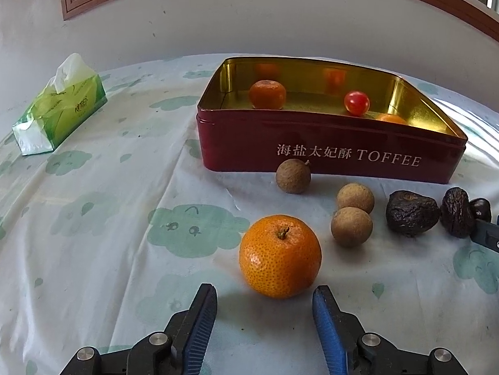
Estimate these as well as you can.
1. Which is the closer of the two, the mandarin at pixel (x=279, y=249) or the cherry tomato at pixel (x=356, y=102)?
The mandarin
2. I'm about to grab the mandarin at pixel (x=279, y=249). How wide is it? No need to be exact.
4 centimeters
3. Estimate the true distance between the green tissue pack at pixel (x=73, y=95) and the mandarin at pixel (x=279, y=249). No need to be exact.
35 centimeters
4. How far does the camera sit from the wrinkled dark fruit at pixel (x=411, y=214)? No need to be exact.
14 centimeters
